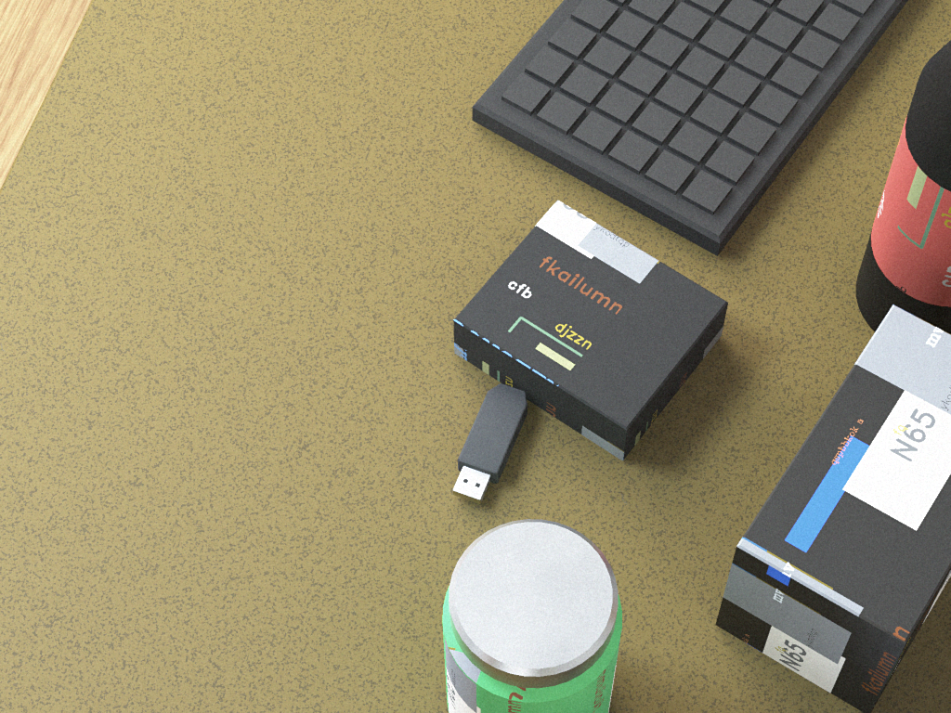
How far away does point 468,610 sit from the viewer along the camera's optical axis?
0.648 m

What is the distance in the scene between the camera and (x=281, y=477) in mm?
792

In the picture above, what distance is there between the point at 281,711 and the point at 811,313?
282 mm

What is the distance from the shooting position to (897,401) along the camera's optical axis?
2.366ft

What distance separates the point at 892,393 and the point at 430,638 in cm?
20.1

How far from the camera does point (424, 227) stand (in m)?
0.853

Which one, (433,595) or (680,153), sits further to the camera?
(680,153)

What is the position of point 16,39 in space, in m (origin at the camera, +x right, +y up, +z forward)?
(-0.399, 0.275, 1.677)

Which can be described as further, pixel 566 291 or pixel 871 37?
pixel 871 37

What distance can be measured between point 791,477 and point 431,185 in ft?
0.790

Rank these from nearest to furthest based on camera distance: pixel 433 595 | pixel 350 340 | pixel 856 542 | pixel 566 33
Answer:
pixel 856 542 → pixel 433 595 → pixel 350 340 → pixel 566 33

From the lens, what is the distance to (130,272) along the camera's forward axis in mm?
842

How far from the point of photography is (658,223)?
850 mm

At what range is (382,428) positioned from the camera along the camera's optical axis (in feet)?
2.635

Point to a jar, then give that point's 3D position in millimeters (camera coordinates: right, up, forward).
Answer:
(531, 623), at (19, -89, 646)

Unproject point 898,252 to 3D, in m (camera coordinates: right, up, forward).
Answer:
(0.169, 0.042, 0.772)

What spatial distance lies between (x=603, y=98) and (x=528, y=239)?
0.298 feet

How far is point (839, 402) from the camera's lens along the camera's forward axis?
2.366ft
